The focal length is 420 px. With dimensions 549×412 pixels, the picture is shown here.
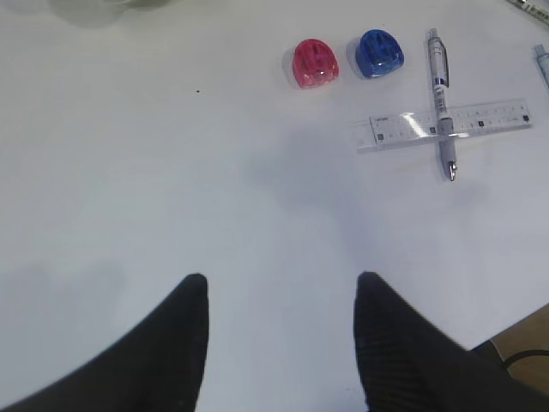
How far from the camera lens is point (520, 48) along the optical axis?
16.16 inches

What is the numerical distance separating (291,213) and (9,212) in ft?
0.72

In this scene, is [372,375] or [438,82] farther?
[438,82]

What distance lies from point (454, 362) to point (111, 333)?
0.29m

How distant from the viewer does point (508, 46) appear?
410 mm

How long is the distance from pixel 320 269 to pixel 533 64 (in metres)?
0.29

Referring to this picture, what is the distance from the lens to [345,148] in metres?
0.37

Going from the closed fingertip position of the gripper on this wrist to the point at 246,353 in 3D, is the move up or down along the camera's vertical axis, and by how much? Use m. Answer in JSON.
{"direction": "down", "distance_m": 0.088}

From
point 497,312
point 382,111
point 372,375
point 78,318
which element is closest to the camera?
point 372,375

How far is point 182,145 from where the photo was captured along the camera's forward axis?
355 millimetres

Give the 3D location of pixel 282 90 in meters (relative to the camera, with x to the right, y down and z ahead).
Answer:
(0.007, -0.091, 0.377)

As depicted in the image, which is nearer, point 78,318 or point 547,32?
point 78,318

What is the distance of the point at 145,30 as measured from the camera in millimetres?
384

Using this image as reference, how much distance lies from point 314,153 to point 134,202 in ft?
0.51

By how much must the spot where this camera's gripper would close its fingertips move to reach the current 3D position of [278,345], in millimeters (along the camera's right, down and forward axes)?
(0, 84, 197)

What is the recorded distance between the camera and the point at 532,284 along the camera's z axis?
347 mm

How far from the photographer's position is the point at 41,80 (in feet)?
1.19

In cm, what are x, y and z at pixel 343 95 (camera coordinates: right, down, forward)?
(6.2, -8.7, 38.1)

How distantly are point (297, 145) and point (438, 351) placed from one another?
293 mm

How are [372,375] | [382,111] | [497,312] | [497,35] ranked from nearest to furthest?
[372,375] → [497,312] → [382,111] → [497,35]

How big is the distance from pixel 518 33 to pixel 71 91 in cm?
41.9

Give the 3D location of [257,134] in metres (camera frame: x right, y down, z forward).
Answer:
(-0.015, -0.050, 0.364)

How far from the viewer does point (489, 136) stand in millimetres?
381

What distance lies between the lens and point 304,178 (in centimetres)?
35.6

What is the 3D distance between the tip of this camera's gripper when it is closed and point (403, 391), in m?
0.04

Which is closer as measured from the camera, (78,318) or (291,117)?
(78,318)

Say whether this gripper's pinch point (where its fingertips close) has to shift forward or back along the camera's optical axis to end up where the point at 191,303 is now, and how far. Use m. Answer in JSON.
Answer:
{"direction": "back", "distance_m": 0.022}
